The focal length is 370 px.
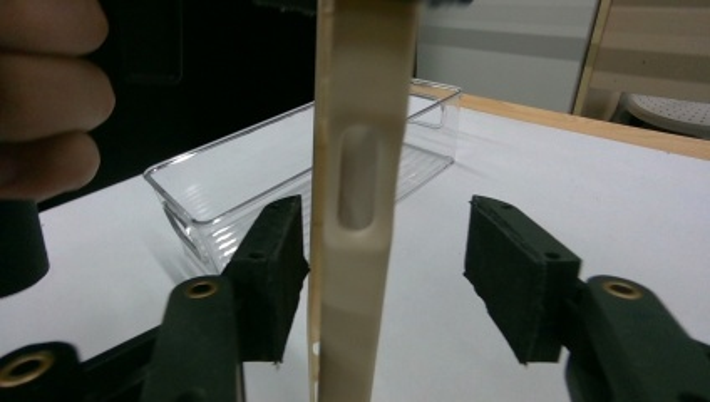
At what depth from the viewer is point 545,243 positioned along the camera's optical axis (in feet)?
0.260

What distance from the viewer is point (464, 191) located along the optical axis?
0.325 m

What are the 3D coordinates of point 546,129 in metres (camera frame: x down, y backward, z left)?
(-0.080, -0.406, -0.216)

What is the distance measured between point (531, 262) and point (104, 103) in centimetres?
10.8

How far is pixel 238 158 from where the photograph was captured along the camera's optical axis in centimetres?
42.8

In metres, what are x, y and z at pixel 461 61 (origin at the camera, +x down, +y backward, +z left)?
(-0.602, -1.563, -0.462)

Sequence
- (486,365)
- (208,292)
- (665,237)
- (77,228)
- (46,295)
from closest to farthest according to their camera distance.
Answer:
(208,292), (486,365), (665,237), (46,295), (77,228)

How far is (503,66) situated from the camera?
1.444 metres

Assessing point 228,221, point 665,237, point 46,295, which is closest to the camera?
point 228,221

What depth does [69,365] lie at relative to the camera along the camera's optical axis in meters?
0.055

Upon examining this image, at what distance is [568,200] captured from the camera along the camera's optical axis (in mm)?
299

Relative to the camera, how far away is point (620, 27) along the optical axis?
1.157 meters

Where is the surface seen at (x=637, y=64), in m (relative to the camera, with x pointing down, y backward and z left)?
(-0.445, -1.178, -0.923)

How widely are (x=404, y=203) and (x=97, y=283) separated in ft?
0.835

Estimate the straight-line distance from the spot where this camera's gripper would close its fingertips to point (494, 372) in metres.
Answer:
0.130

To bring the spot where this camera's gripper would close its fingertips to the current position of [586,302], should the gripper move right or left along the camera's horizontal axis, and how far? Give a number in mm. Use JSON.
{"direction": "right", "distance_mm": 34}

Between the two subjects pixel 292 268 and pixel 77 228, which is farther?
pixel 77 228

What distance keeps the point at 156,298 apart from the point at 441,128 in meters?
0.271

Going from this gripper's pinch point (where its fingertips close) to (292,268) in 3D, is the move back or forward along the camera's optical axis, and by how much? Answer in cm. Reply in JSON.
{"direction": "back", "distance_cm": 2.7}

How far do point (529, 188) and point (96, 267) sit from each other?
0.374m

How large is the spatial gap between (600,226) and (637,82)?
1.271 m

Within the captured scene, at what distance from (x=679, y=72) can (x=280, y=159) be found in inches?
52.64

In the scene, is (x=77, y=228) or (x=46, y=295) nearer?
(x=46, y=295)

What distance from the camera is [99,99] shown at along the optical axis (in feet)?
0.294

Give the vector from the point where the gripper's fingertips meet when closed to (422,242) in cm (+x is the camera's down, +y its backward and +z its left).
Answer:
(2.5, -16.3, -4.3)

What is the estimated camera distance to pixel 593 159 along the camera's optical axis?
0.345 meters
